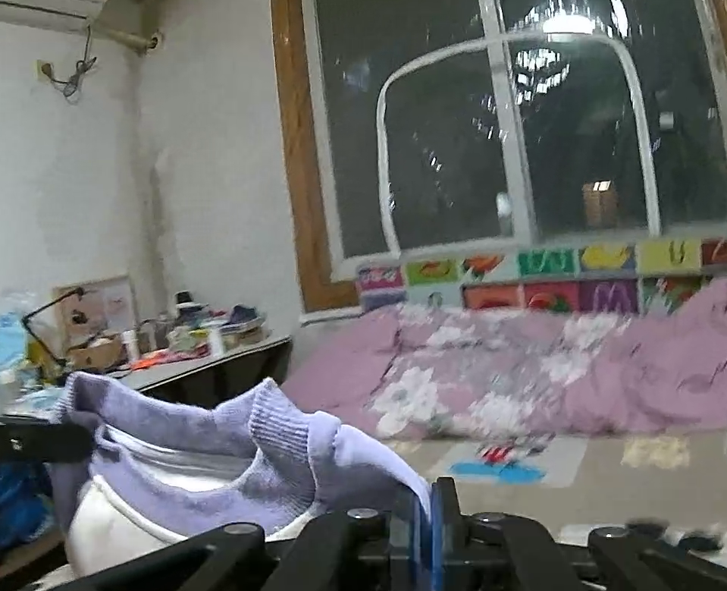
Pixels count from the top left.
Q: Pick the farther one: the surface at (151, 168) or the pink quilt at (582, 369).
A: The surface at (151, 168).
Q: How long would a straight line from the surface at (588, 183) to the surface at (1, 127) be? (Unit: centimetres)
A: ~192 centimeters.
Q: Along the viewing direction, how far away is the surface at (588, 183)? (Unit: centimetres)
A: ~145 centimeters.
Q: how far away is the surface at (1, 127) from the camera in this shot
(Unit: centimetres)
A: ~163 centimeters.
